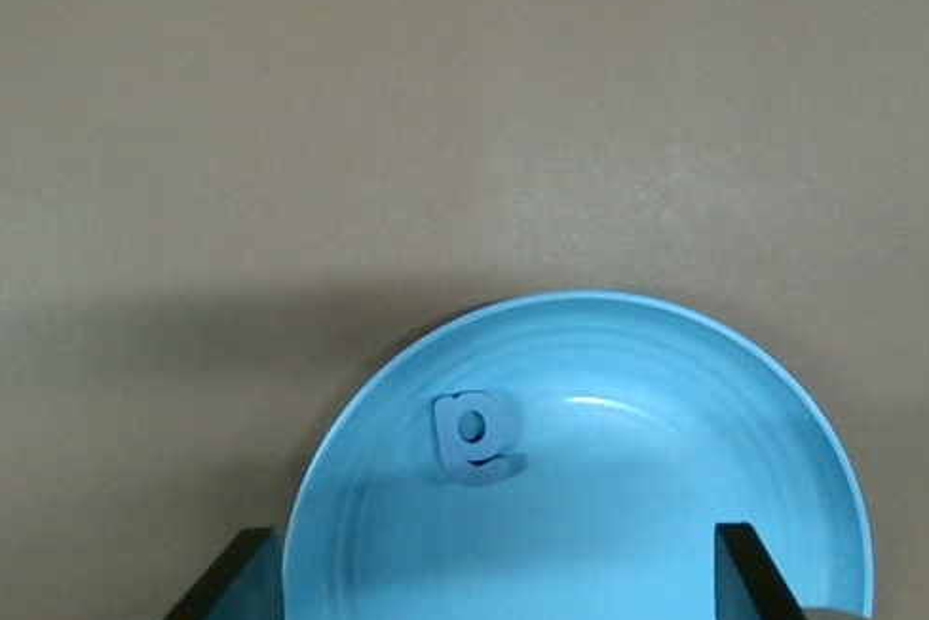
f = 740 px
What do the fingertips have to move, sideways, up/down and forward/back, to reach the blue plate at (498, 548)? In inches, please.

Left: 0.2 inches, down: 2.0 inches and forward: 3.6 inches.

